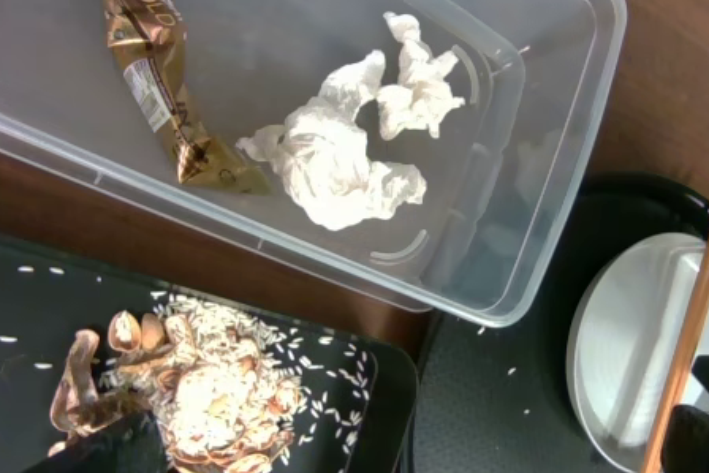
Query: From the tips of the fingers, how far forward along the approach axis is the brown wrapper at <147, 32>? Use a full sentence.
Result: In the pointing direction, the distance still to close between the jaws and the brown wrapper at <147, 32> is 183 mm.
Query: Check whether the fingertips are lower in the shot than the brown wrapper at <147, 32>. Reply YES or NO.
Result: YES.
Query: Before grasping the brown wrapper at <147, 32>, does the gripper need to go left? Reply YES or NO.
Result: YES
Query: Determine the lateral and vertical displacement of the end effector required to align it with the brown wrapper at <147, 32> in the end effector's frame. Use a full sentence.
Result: To center the brown wrapper at <147, 32> on the tool axis, the gripper moves 123 mm to the left and 61 mm up.
